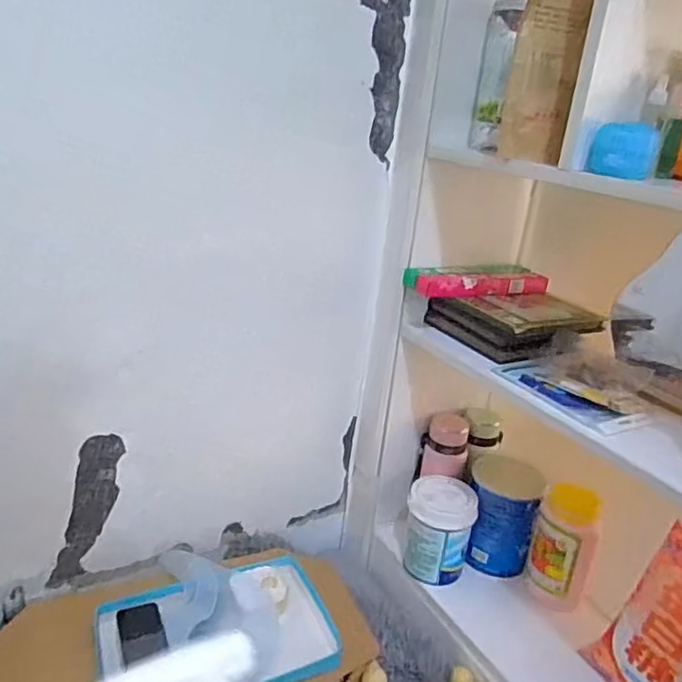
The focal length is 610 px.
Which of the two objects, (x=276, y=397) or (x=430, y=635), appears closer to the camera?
(x=430, y=635)

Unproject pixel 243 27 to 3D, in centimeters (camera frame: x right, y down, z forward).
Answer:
(-12.8, -41.1, 80.2)

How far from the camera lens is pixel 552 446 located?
42.50 inches

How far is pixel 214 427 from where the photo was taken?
1029 millimetres

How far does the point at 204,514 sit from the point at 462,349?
517mm

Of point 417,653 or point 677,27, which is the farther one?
point 417,653

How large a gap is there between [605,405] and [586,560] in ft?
1.13

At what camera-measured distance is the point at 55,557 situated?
2.995ft

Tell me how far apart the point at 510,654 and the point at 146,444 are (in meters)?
0.68

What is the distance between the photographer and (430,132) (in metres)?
0.90

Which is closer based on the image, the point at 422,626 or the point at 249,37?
the point at 249,37

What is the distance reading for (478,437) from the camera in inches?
46.00

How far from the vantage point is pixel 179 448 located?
39.37 inches

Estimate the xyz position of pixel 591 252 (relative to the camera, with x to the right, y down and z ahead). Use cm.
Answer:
(42.2, -14.9, 102.6)

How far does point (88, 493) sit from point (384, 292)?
1.798ft

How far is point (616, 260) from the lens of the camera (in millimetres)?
1000

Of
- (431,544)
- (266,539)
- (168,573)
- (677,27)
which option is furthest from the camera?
(266,539)

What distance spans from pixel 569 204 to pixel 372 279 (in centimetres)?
35.6

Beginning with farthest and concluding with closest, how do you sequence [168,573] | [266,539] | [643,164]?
[266,539] > [168,573] > [643,164]

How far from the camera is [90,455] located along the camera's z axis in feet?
2.92

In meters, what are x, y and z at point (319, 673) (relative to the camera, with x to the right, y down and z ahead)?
(-0.028, 0.439, 0.814)

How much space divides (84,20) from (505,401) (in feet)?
2.93

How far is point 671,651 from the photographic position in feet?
2.64
